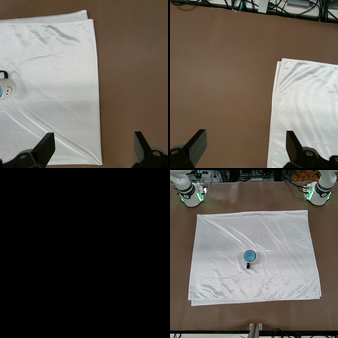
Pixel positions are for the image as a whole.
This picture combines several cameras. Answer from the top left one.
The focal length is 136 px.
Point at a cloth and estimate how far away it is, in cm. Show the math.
Pixel: (54, 70)
Endpoints: (2, 87), (98, 87)
Apparent size = 98 − 2 = 96 px
True size ≈ 39.1 cm
Distance = focal length × true size ÷ apparent size = 136 × 39.1 ÷ 96 = 55.4 cm
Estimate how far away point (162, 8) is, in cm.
55.9
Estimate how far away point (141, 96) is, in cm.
61.3
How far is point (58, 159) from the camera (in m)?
0.674
